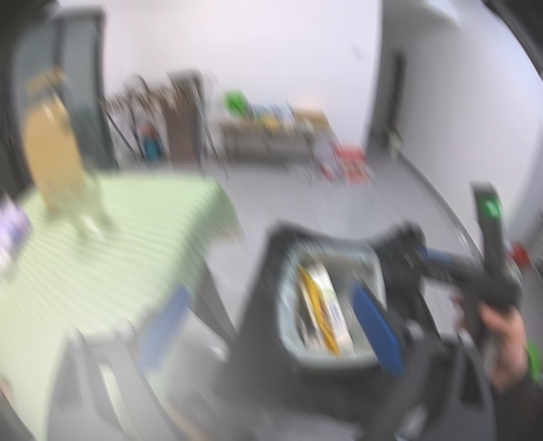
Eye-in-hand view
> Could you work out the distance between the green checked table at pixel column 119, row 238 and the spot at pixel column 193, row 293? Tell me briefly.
Approximately 0.4 feet.
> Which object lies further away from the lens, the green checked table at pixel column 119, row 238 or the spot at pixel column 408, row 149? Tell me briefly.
Looks like the spot at pixel column 408, row 149.
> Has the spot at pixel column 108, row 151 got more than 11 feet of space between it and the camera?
nope
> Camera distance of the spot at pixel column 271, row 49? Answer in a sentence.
That's 4.8 feet.
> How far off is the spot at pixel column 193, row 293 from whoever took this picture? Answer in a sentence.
The depth is 0.8 feet.
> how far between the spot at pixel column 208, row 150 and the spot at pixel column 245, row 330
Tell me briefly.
Estimated: 7.4 feet.
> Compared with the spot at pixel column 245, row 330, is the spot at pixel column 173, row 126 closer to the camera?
nope
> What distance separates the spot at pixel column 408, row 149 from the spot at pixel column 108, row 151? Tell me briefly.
Estimated: 13.8 feet.
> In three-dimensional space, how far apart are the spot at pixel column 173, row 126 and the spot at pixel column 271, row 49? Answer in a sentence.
I'd say 4.1 feet.
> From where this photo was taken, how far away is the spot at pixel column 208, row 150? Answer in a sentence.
The camera is 7.5 feet from the spot at pixel column 208, row 150.
